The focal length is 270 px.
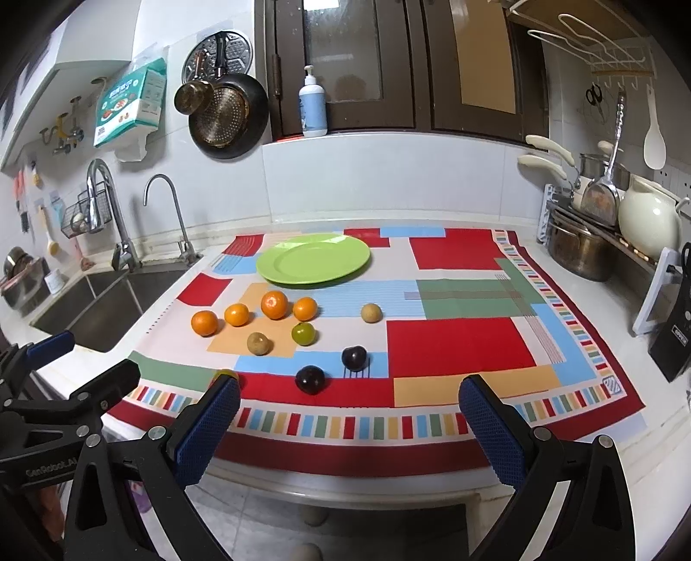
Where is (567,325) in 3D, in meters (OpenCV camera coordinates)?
(0.337, 0.044, 0.307)

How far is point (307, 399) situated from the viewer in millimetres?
255

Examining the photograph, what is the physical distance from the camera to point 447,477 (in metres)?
0.17

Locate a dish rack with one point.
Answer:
[609, 235]

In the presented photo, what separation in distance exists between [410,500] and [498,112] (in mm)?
785

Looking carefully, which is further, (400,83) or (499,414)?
(400,83)

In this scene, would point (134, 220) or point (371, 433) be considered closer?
point (371, 433)

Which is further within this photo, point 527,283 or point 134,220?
point 134,220

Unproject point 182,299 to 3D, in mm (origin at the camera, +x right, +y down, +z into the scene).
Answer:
(-302, 6, 415)

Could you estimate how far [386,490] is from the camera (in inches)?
6.66

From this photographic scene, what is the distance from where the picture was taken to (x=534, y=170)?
495 mm

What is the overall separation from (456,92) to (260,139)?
49.6cm

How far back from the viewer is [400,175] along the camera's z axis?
0.56 metres

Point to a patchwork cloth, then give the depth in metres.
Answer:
(458,345), 0.304 metres

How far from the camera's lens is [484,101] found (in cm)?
47.7

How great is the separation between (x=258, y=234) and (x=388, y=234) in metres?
0.33

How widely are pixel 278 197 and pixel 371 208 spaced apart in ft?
0.76

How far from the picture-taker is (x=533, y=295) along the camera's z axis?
1.240 ft

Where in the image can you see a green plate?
[314,258]

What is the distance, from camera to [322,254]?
21.12 inches
